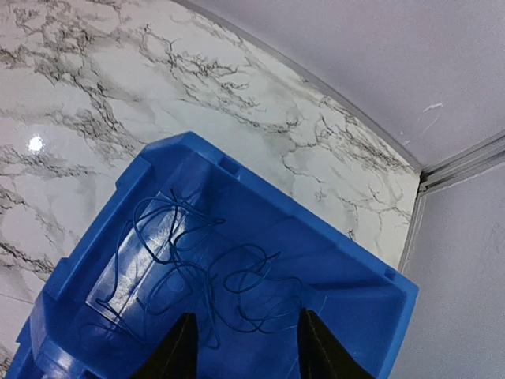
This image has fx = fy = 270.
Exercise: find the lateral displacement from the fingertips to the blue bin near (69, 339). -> Left by 9.5 cm
